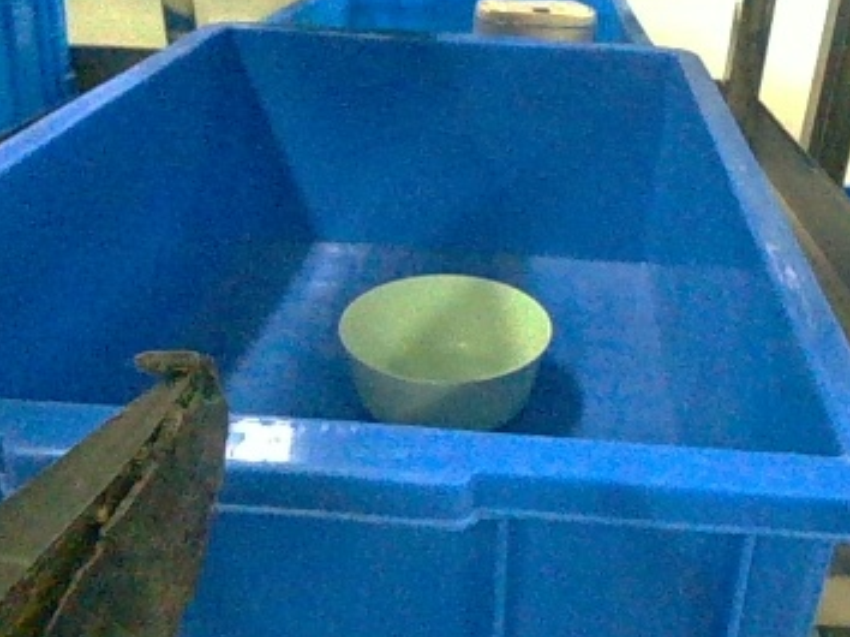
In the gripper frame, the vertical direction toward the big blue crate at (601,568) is down.
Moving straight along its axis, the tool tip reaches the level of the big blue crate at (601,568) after 0.11m.
